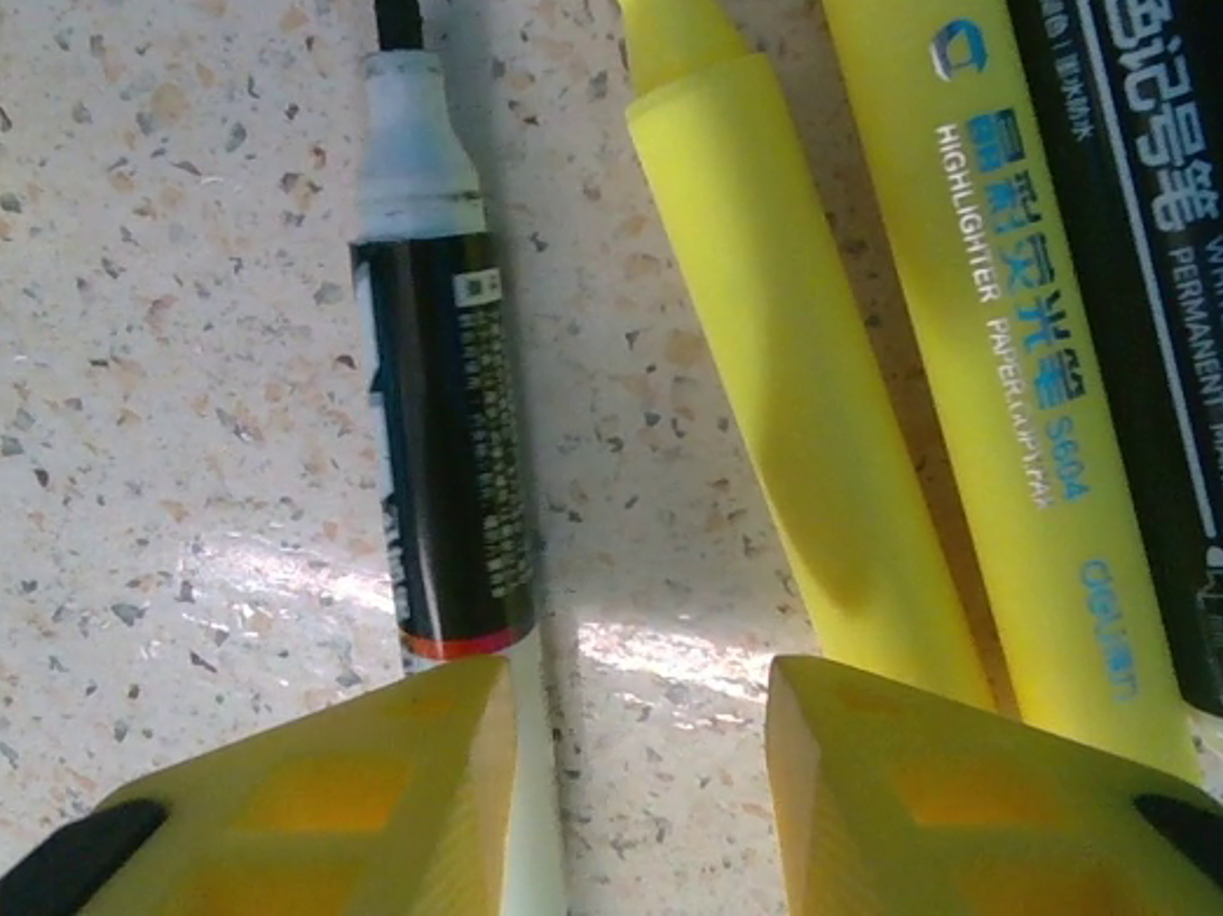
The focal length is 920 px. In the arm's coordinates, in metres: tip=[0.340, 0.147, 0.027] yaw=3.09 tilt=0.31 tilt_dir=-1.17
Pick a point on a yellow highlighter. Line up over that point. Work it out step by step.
Yellow highlighter: pixel (708, 118)
Going straight down, the gripper lands at: (660, 626)
Gap right in the picture ≈ 0.007 m
Gap up in the picture ≈ 0.057 m
Picture right, in the arm's axes = (cos(yaw), sin(yaw)) = (cos(3.09), sin(3.09)) = (-0.999, 0.052)
Picture up, in the arm's axes = (-sin(yaw), cos(yaw)) = (-0.052, -0.999)
Move = gap right × picture right + gap up × picture up = 0.007 × (-0.999, 0.052) + 0.057 × (-0.052, -0.999) = (-0.010, -0.057) m
Target = tip + move = (0.340, 0.147) + (-0.010, -0.057) = (0.330, 0.090) m
Distance to move = √((-0.010)² + (-0.057)²) = 0.058 m
Lined up before moving (within 0.02 m)? 0.058 ≥ 0.02, so no
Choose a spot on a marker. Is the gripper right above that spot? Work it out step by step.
Marker: pixel (427, 277)
Going straight down, the gripper lands at: (660, 626)
Gap right in the picture ≈ -0.021 m
Gap up in the picture ≈ 0.043 m
Picture right, in the arm's axes = (cos(yaw), sin(yaw)) = (cos(3.09), sin(3.09)) = (-0.999, 0.052)
Picture up, in the arm's axes = (-sin(yaw), cos(yaw)) = (-0.052, -0.999)
Move = gap right × picture right + gap up × picture up = -0.021 × (-0.999, 0.052) + 0.043 × (-0.052, -0.999) = (0.019, -0.044) m
Target = tip + move = (0.340, 0.147) + (0.019, -0.044) = (0.359, 0.103) m
Distance to move = √(0.019² + (-0.044)²) = 0.048 m
Lined up (within 0.02 m)? 0.048 ≥ 0.02, so no
